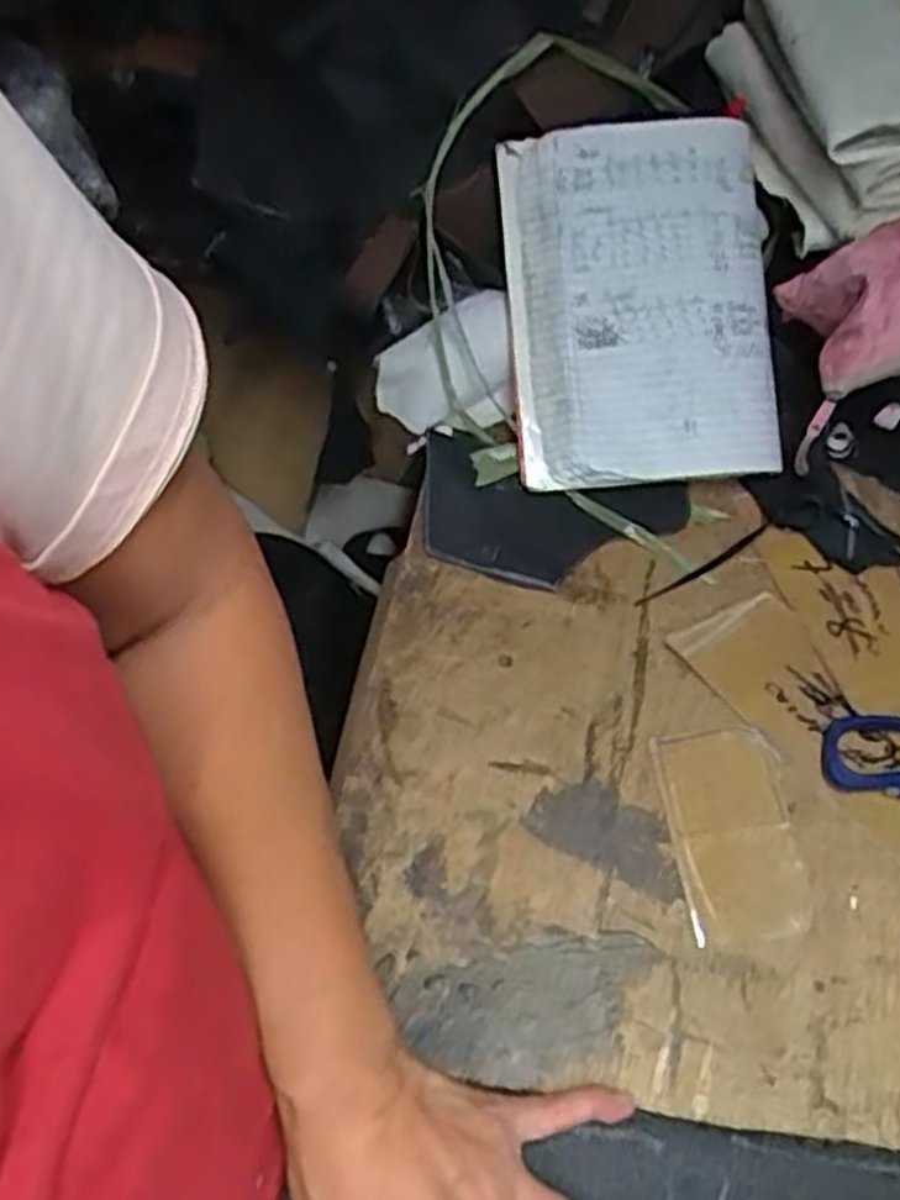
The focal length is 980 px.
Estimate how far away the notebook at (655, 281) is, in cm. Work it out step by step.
Edge pixels: (619, 124), (650, 484)
True span: about 20.2 cm
Span in the image = sqrt((650 - 619)^2 + (484 - 124)^2) = 361 px
Depth = focal length * true span / span in the image = 980 * 20.2 / 361 = 54.8 cm
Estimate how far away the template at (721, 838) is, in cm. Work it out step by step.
Edge pixels: (709, 732), (760, 943)
True span: about 10.2 cm
Span in the image = sqrt((760 - 709)^2 + (943 - 732)^2) = 217 px
Depth = focal length * true span / span in the image = 980 * 10.2 / 217 = 46.1 cm
